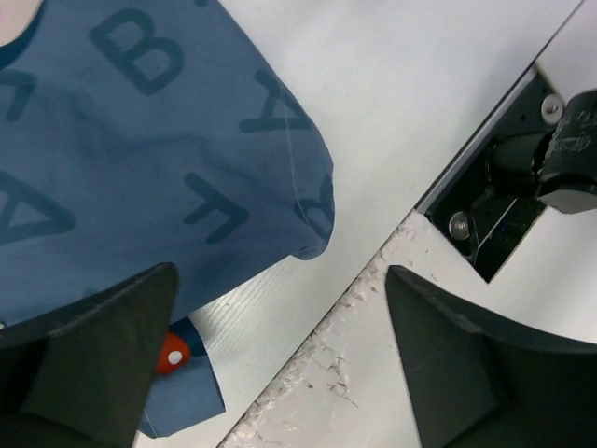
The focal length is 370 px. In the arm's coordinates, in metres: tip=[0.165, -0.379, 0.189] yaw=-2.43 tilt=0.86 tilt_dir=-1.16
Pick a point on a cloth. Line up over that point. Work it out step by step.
Cloth: at (156, 145)
Spot straight below the gripper: (225, 237)
Gap right in the picture ≈ -0.053 m
Gap up in the picture ≈ 0.073 m
Picture right, in the arm's axes = (cos(yaw), sin(yaw)) = (cos(-2.43), sin(-2.43)) = (-0.757, -0.653)
Picture up, in the arm's axes = (-sin(yaw), cos(yaw)) = (0.653, -0.757)
Move = gap right × picture right + gap up × picture up = -0.053 × (-0.757, -0.653) + 0.073 × (0.653, -0.757) = (0.088, -0.021) m
Goal = tip + move = (0.165, -0.379) + (0.088, -0.021) = (0.253, -0.400) m
Length of the move = √(0.088² + (-0.021)²) = 0.090 m
Lined up before moving (within 0.02 m)? 0.090 ≥ 0.02, so no
